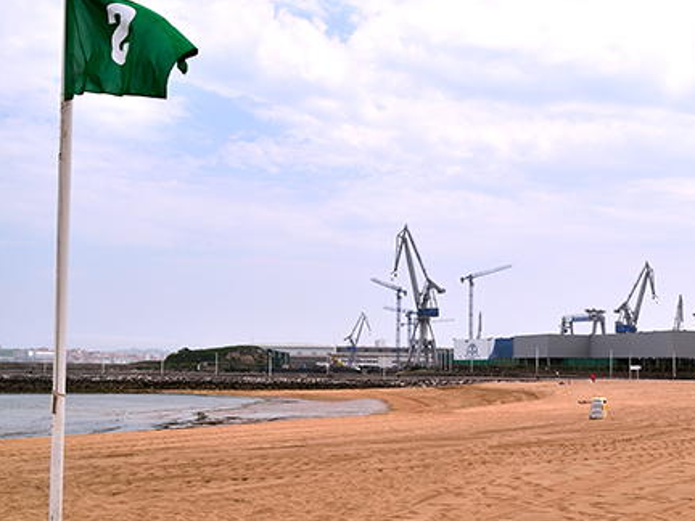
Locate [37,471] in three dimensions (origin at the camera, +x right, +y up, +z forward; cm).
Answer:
(-552, -380, 1734)

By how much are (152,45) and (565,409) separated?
30.9 m

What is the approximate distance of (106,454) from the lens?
821 inches

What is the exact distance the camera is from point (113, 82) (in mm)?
8655

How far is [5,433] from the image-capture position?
127 ft

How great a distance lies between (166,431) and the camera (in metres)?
30.5

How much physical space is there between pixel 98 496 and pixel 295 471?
3575mm

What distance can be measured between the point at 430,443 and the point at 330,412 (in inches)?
1185

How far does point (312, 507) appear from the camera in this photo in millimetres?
12821

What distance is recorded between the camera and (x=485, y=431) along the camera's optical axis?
24671 mm

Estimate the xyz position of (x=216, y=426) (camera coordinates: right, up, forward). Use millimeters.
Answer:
(-4680, -6017, 34156)

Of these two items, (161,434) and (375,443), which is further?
(161,434)

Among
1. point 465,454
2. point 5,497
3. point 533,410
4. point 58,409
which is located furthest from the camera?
point 533,410

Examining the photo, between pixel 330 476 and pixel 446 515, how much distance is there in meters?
4.28

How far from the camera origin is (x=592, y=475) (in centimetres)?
1500

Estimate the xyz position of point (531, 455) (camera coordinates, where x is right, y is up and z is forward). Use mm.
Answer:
(3656, -3887, 18135)

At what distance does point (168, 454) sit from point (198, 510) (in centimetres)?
791

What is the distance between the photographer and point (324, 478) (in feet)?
51.4

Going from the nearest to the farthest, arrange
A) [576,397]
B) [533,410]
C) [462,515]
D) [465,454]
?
1. [462,515]
2. [465,454]
3. [533,410]
4. [576,397]

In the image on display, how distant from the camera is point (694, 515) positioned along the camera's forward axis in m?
11.3

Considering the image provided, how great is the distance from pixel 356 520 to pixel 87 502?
13.9 ft

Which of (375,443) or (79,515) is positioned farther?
(375,443)

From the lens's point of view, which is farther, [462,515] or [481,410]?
[481,410]
